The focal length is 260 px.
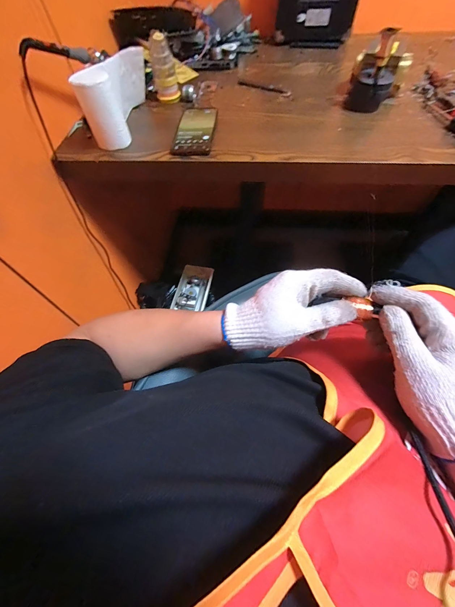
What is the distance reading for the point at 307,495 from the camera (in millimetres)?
153

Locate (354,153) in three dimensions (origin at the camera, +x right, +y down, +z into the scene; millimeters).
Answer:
(225, -267, 458)

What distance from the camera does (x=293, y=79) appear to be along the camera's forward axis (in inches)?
23.65

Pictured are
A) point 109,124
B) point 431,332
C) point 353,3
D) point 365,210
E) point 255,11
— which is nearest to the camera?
point 431,332

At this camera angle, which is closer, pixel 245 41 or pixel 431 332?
pixel 431 332

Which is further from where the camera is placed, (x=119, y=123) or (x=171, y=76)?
(x=171, y=76)

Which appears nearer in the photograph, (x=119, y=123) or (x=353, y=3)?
(x=119, y=123)

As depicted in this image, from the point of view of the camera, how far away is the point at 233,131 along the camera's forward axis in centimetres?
50.0

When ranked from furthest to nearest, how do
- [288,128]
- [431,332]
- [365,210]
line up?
[365,210] → [288,128] → [431,332]

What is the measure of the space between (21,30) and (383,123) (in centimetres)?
62.4

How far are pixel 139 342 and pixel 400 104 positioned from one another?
0.686 meters

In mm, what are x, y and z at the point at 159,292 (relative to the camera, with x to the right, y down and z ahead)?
(-248, -39, 943)

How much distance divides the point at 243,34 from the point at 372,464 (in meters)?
1.008

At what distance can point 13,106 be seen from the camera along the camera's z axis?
381 millimetres

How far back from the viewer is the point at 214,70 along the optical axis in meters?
0.640

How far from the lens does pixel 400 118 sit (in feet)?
1.646

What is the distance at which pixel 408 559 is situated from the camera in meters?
0.167

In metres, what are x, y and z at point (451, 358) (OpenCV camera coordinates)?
(0.193, 0.047, 0.222)

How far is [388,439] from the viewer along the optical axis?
189 millimetres

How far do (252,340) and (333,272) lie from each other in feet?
0.388

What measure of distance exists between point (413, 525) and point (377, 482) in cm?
3.7

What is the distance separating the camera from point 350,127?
498 mm

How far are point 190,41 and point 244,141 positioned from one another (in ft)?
1.489
